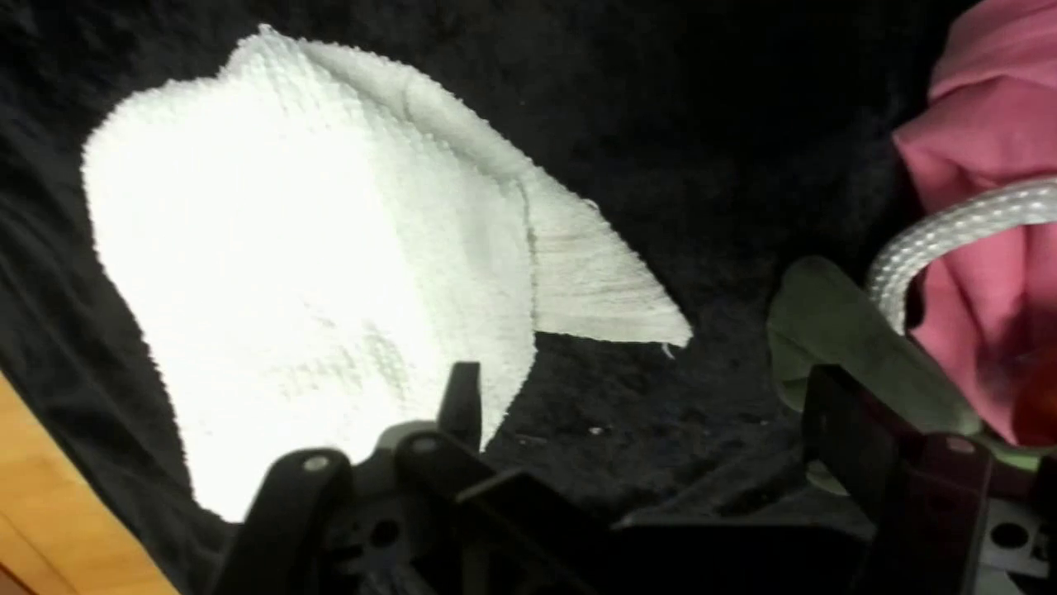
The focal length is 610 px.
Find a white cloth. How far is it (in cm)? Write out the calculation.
Pixel: (343, 246)
Opposite edges: (149, 346), (528, 158)
Apparent size = √((528 − 149)² + (346 − 158)²) = 423 px
Actual size ≈ 14.6 cm
Depth = focal length × actual size ÷ apparent size = 610 × 14.6 ÷ 423 = 21.1 cm
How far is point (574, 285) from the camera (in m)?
0.23
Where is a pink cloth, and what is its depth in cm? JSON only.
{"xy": [978, 145], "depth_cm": 17.3}
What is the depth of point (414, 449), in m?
0.11
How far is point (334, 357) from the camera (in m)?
0.21
